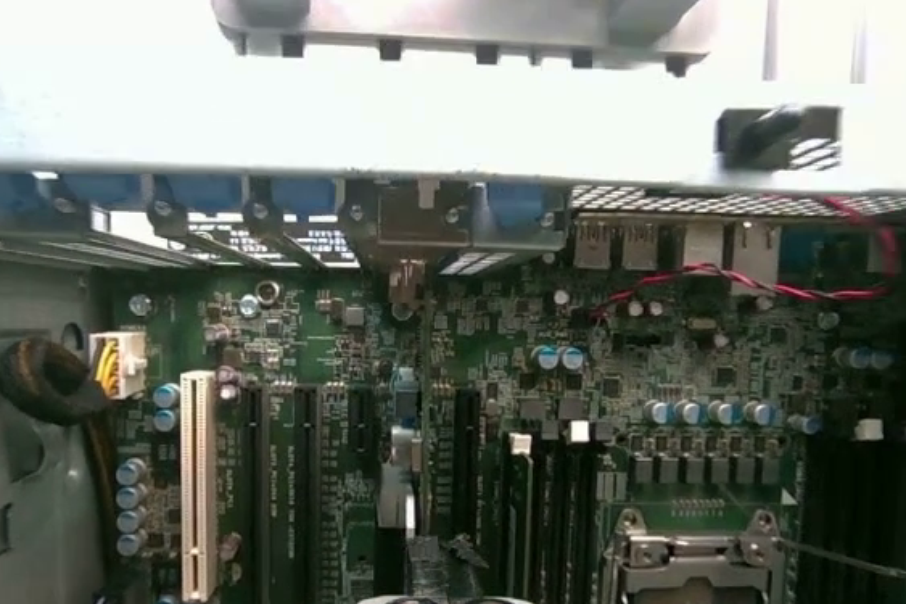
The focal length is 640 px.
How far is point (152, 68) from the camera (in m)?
0.091
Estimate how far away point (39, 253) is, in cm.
17.3
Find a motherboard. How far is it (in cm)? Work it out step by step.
Pixel: (599, 450)
Endpoints: (118, 432), (803, 450)
Span in the image = √((803 - 118)² + (450 - 432)²) = 685 px
Real span ≈ 27.3 cm
Distance from the camera = focal length · real span / span in the image = 640 · 27.3 / 685 = 25.5 cm
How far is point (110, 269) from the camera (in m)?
0.237
